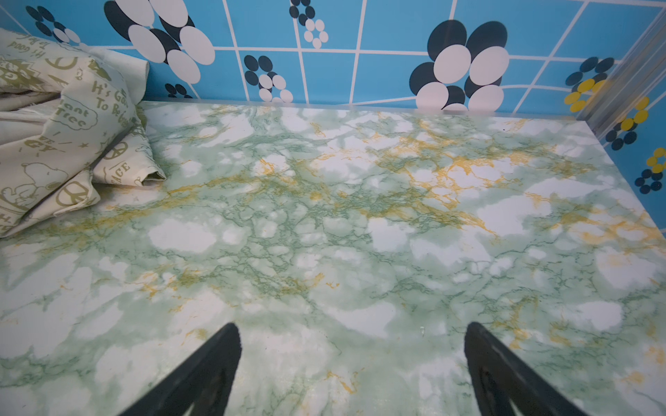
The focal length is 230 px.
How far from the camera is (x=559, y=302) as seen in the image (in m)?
0.224

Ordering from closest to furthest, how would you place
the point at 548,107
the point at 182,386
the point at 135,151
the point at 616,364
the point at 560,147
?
the point at 182,386, the point at 616,364, the point at 135,151, the point at 560,147, the point at 548,107

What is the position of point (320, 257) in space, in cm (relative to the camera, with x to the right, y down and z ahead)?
(-3.3, 5.8, 25.5)

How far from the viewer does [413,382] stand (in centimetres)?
19.3

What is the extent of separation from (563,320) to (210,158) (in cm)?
45.5

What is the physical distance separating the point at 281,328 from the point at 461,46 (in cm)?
42.2

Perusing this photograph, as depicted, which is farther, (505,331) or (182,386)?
(505,331)

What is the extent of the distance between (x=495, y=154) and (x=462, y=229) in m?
0.135

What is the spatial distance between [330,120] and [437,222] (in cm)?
23.0

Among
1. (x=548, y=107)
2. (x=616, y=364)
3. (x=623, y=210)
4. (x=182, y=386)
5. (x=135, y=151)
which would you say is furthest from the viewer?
(x=548, y=107)

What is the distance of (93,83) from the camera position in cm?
28.1

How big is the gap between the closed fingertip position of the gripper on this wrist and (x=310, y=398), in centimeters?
14.2

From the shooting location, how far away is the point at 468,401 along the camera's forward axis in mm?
82

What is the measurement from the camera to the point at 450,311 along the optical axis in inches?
8.76

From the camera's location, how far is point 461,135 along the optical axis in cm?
35.6

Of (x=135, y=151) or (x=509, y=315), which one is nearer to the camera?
(x=509, y=315)

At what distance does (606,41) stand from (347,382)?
517 mm

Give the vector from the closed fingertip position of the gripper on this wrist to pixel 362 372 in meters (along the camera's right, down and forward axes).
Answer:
(0.010, 0.086, 0.104)

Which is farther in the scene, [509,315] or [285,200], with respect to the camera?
[285,200]

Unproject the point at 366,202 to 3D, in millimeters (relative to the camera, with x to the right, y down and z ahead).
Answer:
(20, 1, 293)

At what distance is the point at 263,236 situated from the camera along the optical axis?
272mm

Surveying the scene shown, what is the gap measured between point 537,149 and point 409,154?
183 millimetres

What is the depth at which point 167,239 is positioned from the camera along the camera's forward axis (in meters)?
0.272

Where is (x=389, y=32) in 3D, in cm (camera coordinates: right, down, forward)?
(5.7, -23.7, 34.7)

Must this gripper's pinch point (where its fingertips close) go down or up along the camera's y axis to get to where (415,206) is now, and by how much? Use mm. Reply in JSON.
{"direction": "up", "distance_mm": 45}

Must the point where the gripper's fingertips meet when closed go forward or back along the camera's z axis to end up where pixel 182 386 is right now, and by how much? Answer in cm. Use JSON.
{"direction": "back", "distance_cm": 2.9}

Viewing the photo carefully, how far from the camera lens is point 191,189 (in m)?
0.312
